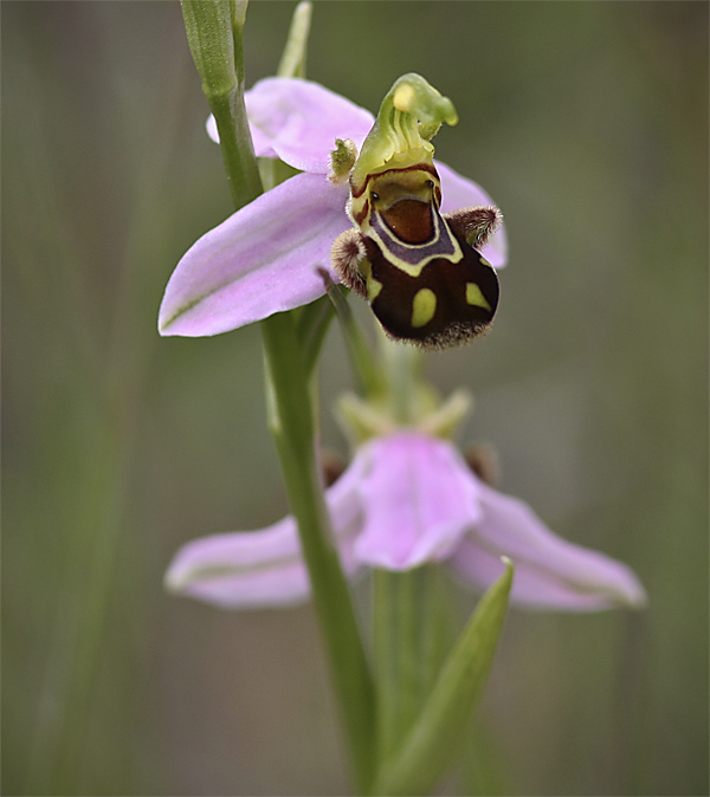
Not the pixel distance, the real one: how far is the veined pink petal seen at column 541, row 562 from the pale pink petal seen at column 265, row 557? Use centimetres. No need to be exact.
2 cm
